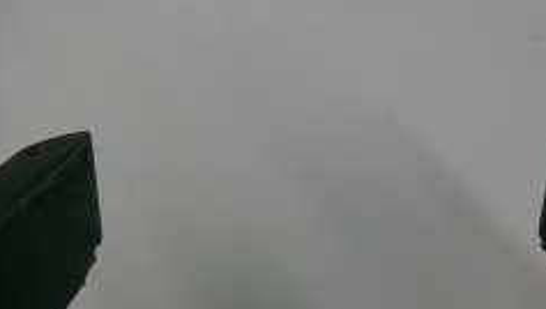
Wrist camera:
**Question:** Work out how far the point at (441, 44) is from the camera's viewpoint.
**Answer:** The range from the camera to the point at (441, 44) is 20.9 cm.

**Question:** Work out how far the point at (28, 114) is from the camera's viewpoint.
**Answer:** The range from the camera to the point at (28, 114) is 18.4 cm.

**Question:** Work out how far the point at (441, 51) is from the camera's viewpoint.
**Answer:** The range from the camera to the point at (441, 51) is 20.7 cm.

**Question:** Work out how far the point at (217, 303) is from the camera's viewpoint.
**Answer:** The range from the camera to the point at (217, 303) is 15.7 cm.

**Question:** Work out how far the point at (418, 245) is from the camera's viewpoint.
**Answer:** The range from the camera to the point at (418, 245) is 16.8 cm.

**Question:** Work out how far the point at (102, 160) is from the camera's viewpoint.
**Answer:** The range from the camera to the point at (102, 160) is 17.7 cm.

